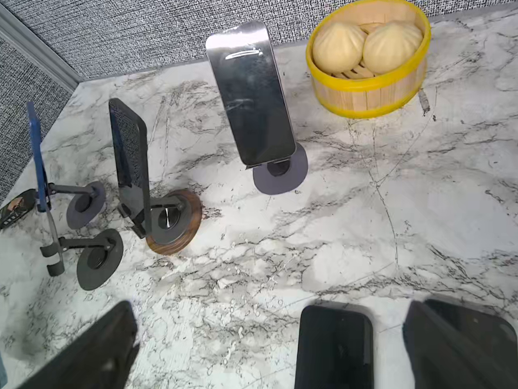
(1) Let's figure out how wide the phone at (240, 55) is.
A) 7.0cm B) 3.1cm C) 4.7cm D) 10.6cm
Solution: A
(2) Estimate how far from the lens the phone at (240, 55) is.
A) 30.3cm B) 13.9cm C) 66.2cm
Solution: A
